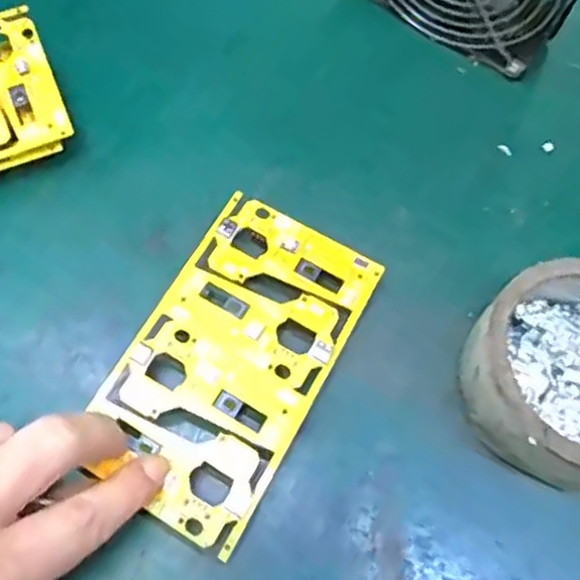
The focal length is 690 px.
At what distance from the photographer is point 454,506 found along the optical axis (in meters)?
0.31

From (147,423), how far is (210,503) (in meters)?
0.04

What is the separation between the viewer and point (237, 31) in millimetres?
397

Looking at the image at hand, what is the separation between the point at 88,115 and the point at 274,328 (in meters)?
0.16

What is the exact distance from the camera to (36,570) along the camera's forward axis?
22.2 cm

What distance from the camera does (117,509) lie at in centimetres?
24.9

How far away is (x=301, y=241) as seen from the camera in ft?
1.06

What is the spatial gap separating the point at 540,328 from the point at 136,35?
10.62 inches

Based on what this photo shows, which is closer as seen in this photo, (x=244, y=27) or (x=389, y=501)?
(x=389, y=501)

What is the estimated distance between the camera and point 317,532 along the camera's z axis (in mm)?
301

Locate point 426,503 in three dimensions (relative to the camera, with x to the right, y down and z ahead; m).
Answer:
(0.056, 0.088, 0.308)

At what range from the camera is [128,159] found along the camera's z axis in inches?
13.92

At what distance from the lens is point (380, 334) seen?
0.33m

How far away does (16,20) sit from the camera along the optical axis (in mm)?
336

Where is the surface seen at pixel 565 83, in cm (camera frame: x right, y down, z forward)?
(15.3, -11.5, 38.5)

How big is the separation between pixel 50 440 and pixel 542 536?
7.99 inches

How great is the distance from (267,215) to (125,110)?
107 millimetres

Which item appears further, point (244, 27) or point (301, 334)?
point (244, 27)

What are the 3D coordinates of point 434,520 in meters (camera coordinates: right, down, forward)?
(0.059, 0.094, 0.306)

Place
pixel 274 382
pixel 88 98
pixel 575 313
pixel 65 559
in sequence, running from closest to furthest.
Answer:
pixel 65 559, pixel 274 382, pixel 575 313, pixel 88 98

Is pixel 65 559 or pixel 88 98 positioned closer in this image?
pixel 65 559

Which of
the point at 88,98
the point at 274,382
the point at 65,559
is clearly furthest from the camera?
the point at 88,98
